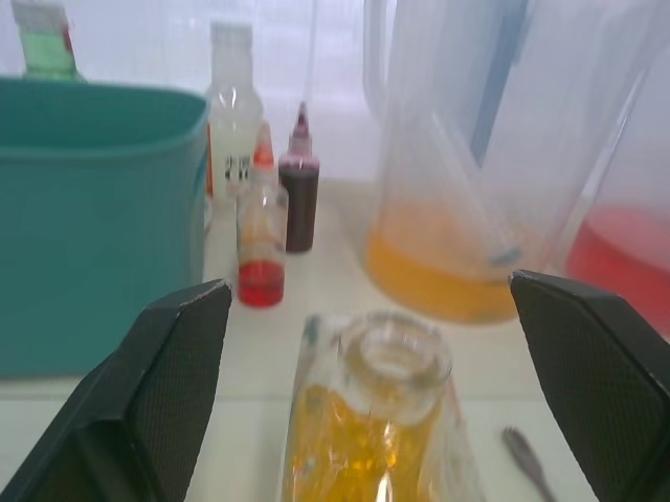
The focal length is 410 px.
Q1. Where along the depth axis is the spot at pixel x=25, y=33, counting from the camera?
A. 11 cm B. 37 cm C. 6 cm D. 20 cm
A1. B

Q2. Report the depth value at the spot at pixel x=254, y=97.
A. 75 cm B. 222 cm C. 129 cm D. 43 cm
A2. D

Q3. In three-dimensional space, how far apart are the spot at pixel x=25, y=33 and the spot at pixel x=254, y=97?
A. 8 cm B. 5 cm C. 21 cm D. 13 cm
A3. C

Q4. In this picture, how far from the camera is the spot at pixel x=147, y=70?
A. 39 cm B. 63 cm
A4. B

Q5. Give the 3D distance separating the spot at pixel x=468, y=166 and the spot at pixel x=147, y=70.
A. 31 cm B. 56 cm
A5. B

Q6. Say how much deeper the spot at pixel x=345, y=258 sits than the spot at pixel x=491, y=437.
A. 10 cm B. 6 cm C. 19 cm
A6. C

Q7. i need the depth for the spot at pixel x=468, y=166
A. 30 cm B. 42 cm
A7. A

